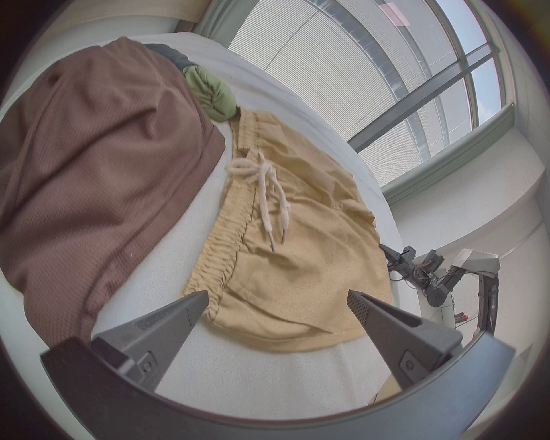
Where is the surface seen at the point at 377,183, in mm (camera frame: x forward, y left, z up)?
(1248, -1001, 358)

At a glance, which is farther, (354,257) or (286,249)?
(354,257)

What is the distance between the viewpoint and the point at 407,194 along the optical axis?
4.951 feet

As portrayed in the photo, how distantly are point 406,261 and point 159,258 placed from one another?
54.9 cm

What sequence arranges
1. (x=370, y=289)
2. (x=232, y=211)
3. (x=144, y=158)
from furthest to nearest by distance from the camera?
(x=370, y=289), (x=232, y=211), (x=144, y=158)

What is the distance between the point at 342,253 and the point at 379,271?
0.183 meters

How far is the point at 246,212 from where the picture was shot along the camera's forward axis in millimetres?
152

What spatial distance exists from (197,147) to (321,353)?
285 millimetres

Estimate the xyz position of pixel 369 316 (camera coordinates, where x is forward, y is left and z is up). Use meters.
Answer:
(0.062, -0.051, -0.051)

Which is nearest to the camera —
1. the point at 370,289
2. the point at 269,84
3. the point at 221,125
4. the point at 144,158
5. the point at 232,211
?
the point at 144,158

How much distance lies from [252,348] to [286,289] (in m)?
0.066

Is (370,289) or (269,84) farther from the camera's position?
(269,84)

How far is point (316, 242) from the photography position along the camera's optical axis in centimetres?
21.2

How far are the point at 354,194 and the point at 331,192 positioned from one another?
0.602ft

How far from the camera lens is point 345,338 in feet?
0.570

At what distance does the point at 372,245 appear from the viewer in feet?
1.176

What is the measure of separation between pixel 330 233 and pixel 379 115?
1.539 meters

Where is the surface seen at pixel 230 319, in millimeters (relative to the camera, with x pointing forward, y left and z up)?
(98, 34, -76)

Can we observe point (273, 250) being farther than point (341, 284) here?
No

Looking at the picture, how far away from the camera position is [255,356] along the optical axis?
0.334 ft

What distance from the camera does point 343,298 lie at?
199 mm

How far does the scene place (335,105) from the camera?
1.004 m

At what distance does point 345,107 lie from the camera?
3.305 feet
